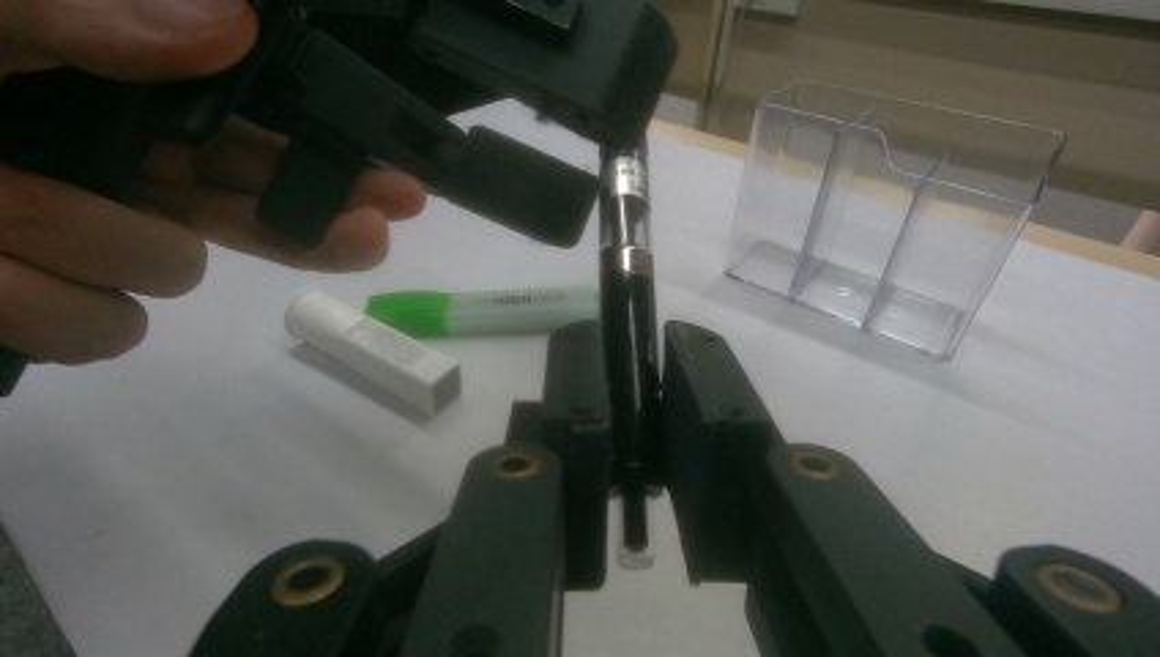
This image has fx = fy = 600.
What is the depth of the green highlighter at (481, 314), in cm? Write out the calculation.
True span ~ 2.2 cm
Edge pixels: (481, 292), (482, 336)
Apparent span = sqrt((482 - 481)**2 + (336 - 292)**2) = 44 px
Depth = focal length * true span / apparent span = 600 * 2.2 / 44 = 30.0 cm
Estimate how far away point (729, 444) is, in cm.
7.1
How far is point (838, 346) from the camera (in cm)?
30.3
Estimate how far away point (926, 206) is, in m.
0.27
